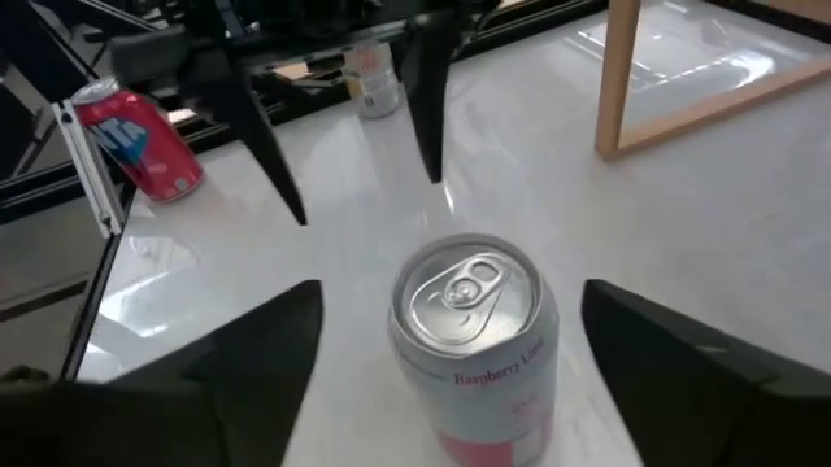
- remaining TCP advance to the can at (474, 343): 19 mm
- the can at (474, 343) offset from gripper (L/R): Right 9 mm
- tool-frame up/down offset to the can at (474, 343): Down 25 mm
